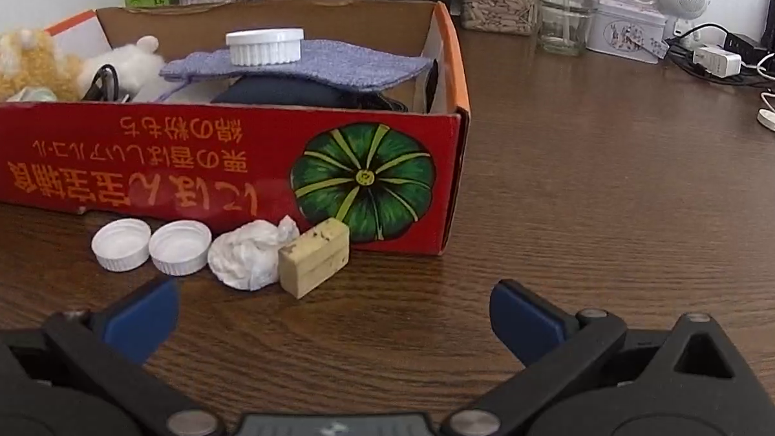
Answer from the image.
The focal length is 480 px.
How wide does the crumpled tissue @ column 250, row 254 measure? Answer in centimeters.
about 3.8cm

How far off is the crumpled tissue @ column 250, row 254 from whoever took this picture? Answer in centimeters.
about 19.6cm

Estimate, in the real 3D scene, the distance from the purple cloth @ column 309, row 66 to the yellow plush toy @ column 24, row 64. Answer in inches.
about 7.3in

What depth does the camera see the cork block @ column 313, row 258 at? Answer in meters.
about 0.191m

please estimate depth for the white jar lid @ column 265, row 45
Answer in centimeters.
about 23.8cm

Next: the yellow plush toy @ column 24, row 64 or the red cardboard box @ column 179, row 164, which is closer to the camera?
the red cardboard box

